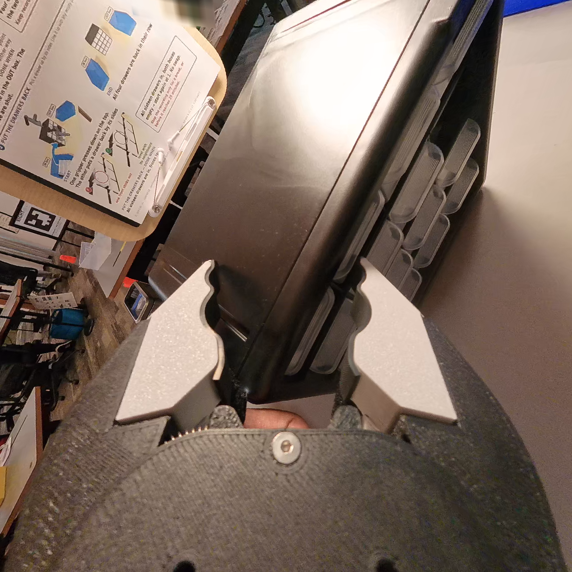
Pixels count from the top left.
1. Which is the more distant of the surface at 571,250 and the surface at 197,382?
The farther one is the surface at 571,250.
2. how far is it the surface at 197,382 to the surface at 44,364
It comes to 451.8cm.
3. Answer this for the image: the surface at 562,265 closer to the camera than the surface at 475,197? Write 1 for yes and 0 for no.
1
4. If you stretched a string from the surface at 562,265 straight to the surface at 392,86, how long would it be?
Close to 23.6cm.
5. What's the spatial distance between the surface at 571,250 and the surface at 475,197?
It's about 9.7cm.
6. How far is the surface at 392,86 from where the picture was taken?
It's about 11.4cm away.
7. In this picture, how far from the camera is the surface at 44,364?
Roughly 315.2cm from the viewpoint.
8. What's the depth to the surface at 88,361?
The depth is 303.9cm.
